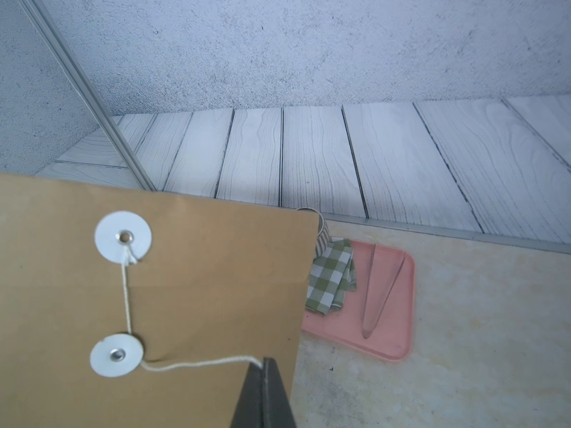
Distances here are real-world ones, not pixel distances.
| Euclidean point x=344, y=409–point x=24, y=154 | 0.833 m. |
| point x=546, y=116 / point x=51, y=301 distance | 0.626 m. |
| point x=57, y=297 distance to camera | 0.105 m. |
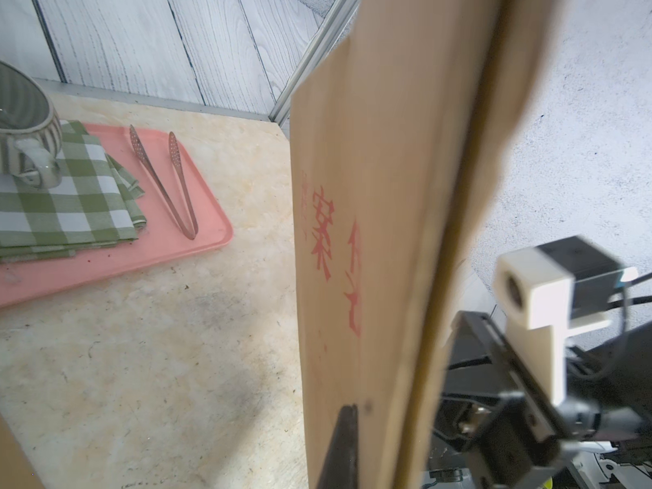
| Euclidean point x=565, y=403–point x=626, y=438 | 0.080 m. |
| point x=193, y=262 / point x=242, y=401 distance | 0.199 m. |
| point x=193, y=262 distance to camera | 0.428 m. |
